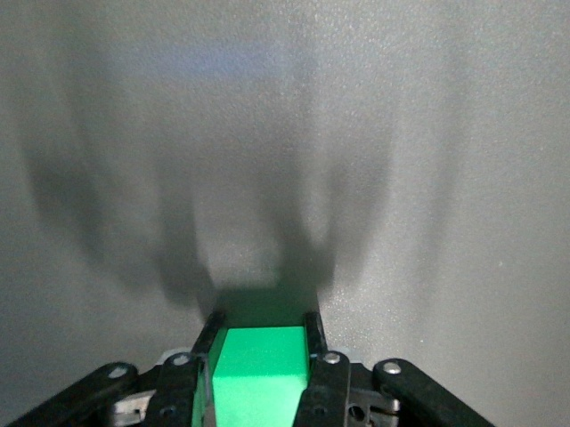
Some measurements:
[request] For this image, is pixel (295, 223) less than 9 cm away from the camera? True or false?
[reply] false
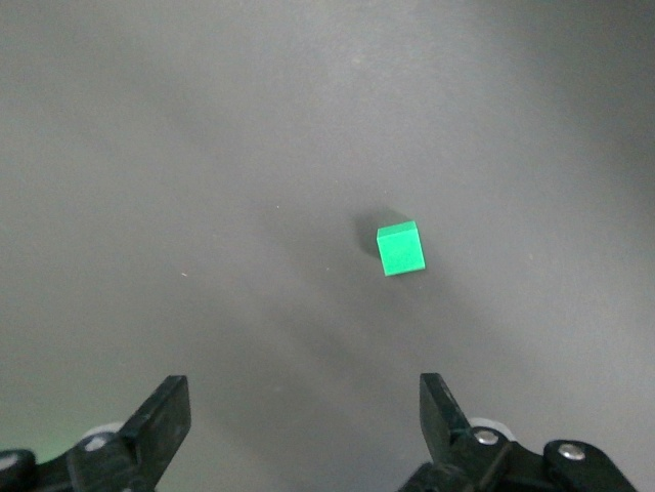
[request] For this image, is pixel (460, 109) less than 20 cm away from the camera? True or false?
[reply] false
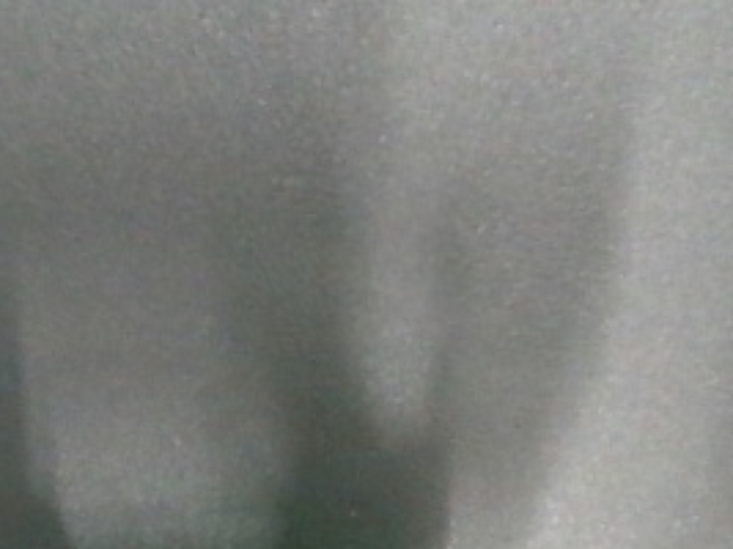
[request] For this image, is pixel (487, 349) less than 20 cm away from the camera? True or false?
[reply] true
